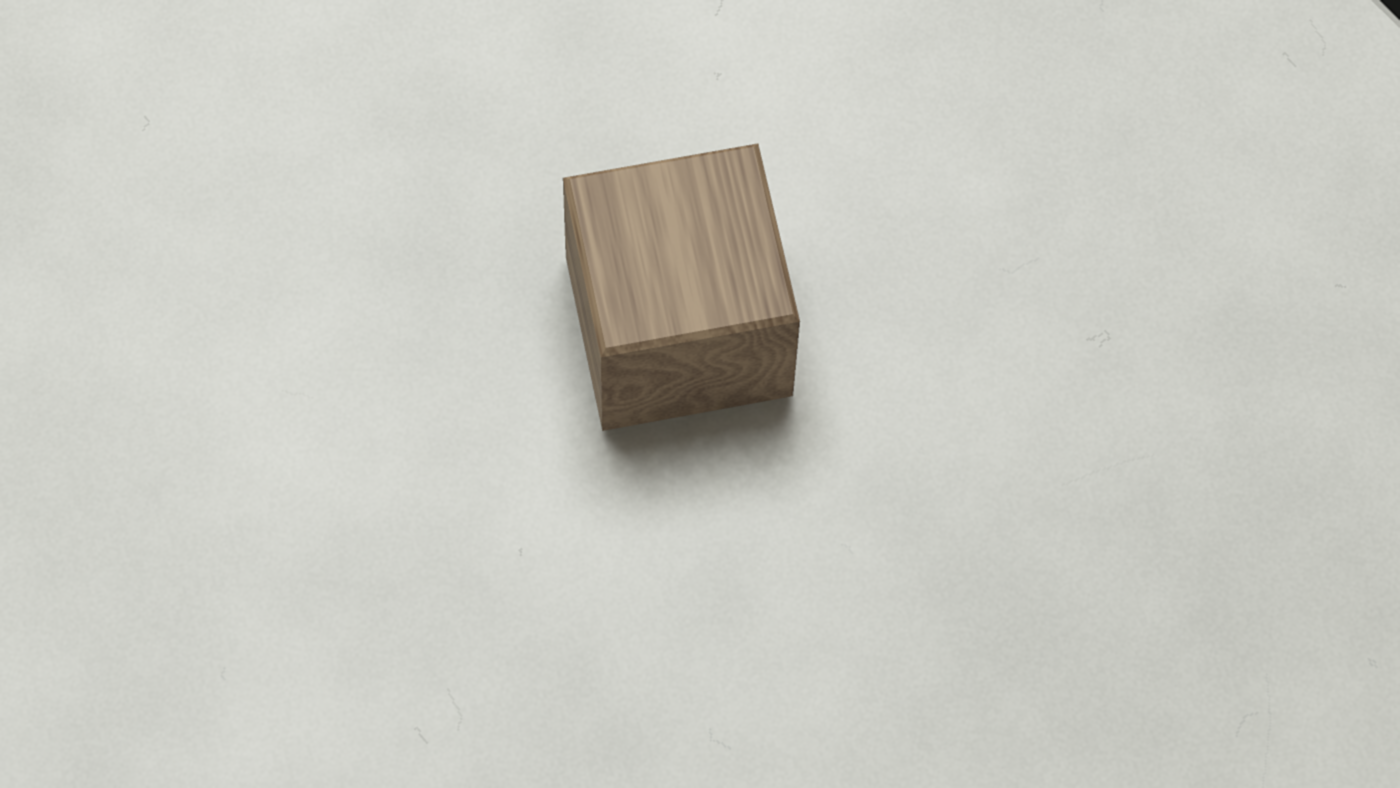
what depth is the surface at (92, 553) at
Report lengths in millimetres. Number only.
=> 595
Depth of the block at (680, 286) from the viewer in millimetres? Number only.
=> 581
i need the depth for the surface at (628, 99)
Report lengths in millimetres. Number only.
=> 626
